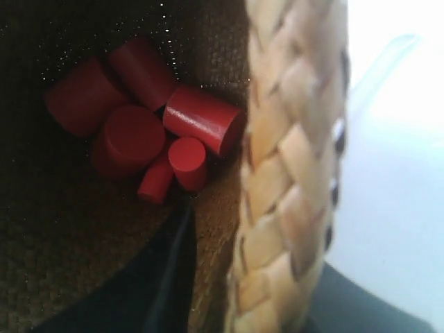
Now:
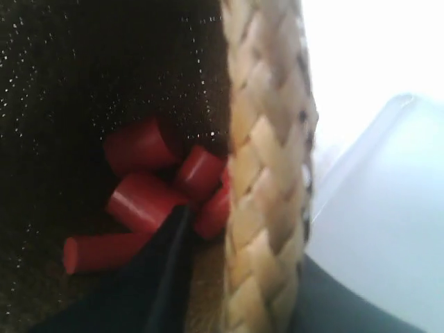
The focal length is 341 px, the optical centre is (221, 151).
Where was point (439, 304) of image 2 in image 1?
[412, 268]
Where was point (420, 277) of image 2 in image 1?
[395, 242]
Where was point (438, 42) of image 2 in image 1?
out of view
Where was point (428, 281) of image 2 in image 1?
[403, 245]
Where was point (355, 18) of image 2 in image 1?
out of view
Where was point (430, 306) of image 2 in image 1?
[403, 270]
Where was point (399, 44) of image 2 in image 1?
out of view
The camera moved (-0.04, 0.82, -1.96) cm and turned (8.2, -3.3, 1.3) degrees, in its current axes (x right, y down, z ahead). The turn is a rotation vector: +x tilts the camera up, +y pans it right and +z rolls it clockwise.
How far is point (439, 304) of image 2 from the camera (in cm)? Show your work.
Match in image 1: (412, 268)
Lens distortion: small
Without the rotation = (412, 268) rotated by (-8.2, 3.3, -1.3) degrees = (456, 326)
Shift in y = 326 - 304 = 22 px
Pixels from centre = 326 - 151 = 175 px
Depth = (focal length × move down - pixels from centre × move ahead) / shift = (341 × 0.82 - 175 × (-1.96)) / 22 = (279.62 - (-343)) / 22 = 622.62 / 22 = 28.3 cm
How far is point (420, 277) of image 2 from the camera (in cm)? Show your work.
Match in image 1: (395, 242)
Lens distortion: small
Without the rotation = (395, 242) rotated by (-8.2, 3.3, -1.3) degrees = (433, 296)
Shift in y = 296 - 277 = 19 px
Pixels from centre = 296 - 151 = 145 px
Depth = (focal length × move down - pixels from centre × move ahead) / shift = (341 × 0.82 - 145 × (-1.96)) / 19 = (279.62 - (-284.2)) / 19 = 563.82 / 19 = 29.7 cm
